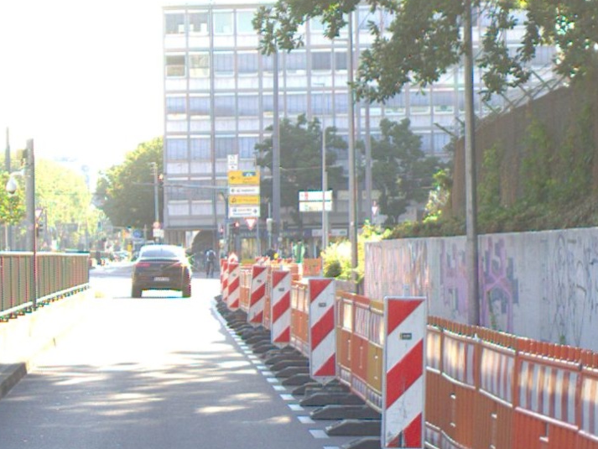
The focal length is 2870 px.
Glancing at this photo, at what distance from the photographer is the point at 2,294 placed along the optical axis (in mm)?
35964

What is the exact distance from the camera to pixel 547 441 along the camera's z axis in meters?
15.8

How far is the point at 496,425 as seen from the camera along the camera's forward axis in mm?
18632

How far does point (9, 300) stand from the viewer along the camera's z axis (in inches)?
1462

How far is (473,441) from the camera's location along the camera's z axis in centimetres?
1953
